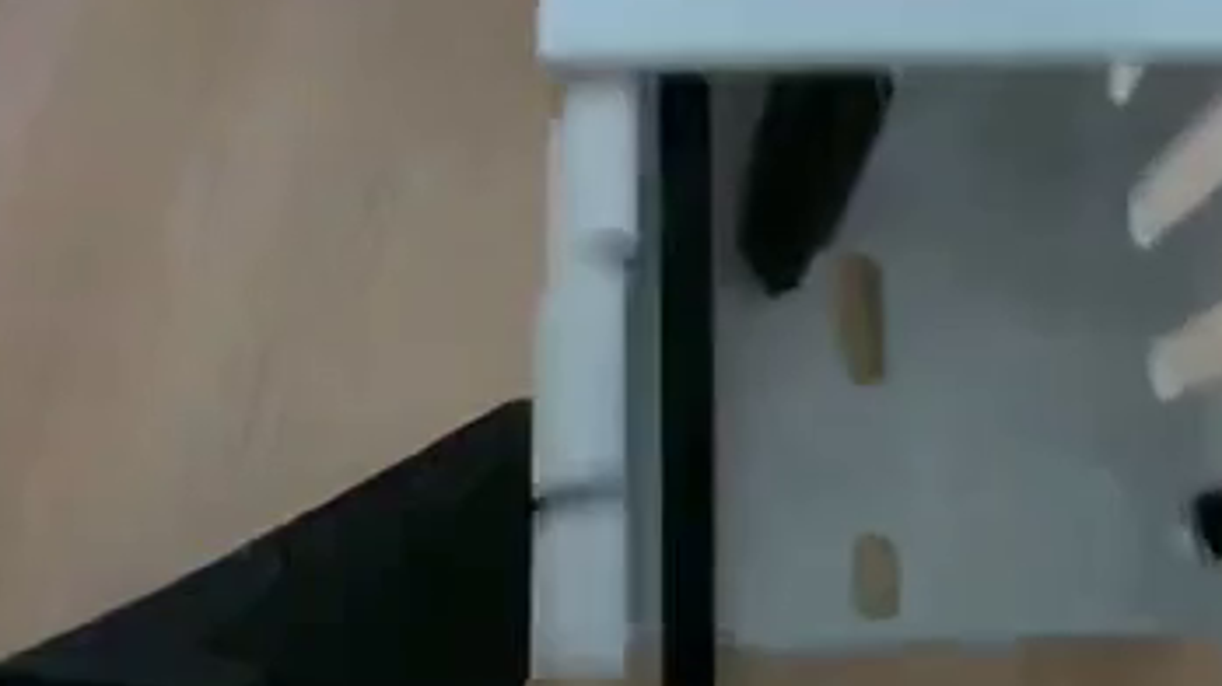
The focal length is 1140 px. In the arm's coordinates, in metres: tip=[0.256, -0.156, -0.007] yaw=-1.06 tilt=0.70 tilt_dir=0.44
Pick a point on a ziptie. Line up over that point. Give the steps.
Ziptie: pixel (677, 372)
Spot straight below the gripper: (849, 458)
Offset right in the image ~ -0.016 m
Offset up in the image ~ 0.006 m
Image right, in the arm's axes = (cos(yaw), sin(yaw)) = (cos(-1.06), sin(-1.06)) = (0.489, -0.872)
Image up, in the arm's axes = (-sin(yaw), cos(yaw)) = (0.872, 0.489)
Move = offset right * image right + offset up * image up = -0.016 * (0.489, -0.872) + 0.006 * (0.872, 0.489) = (-0.003, 0.017) m
New position = tip + move = (0.256, -0.156) + (-0.003, 0.017) = (0.253, -0.139) m
Length of the move = sqrt((-0.003)**2 + 0.017**2) = 0.017 m
Lined up to begin with (within 0.02 m)? 0.017 < 0.02, so yes
